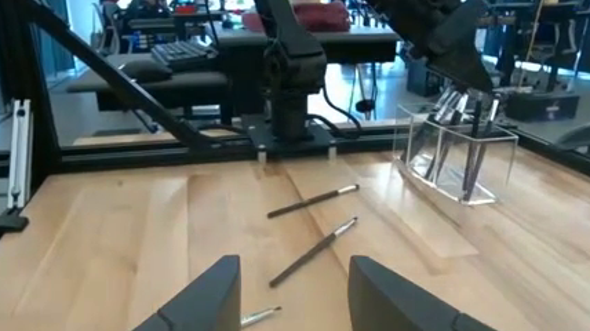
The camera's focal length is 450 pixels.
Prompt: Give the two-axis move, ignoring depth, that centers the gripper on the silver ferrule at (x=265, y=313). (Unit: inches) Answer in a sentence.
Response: Lining the jaws up with the silver ferrule at (x=265, y=313) requires a translation of 0.2 in left and 5.9 in down.

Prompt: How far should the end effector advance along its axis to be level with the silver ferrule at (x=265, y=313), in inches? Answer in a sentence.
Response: The approach depth from the fingertips to the silver ferrule at (x=265, y=313) is about 7.7 in.

